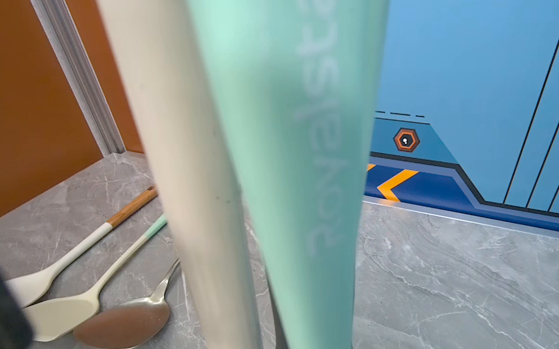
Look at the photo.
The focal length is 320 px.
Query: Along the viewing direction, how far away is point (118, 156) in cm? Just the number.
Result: 87.4
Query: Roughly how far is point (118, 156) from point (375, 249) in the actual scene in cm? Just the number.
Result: 68.0
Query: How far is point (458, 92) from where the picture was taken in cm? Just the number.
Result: 49.0
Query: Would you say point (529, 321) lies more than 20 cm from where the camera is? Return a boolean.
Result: true
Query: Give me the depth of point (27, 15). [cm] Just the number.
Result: 77.2
